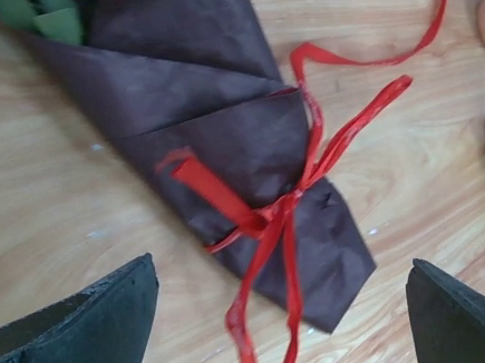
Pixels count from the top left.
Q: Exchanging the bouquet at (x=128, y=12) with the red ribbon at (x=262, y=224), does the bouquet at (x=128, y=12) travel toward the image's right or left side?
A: right
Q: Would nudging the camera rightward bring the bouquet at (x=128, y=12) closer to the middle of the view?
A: no
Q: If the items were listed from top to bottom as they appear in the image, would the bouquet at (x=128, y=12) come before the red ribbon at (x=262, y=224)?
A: yes
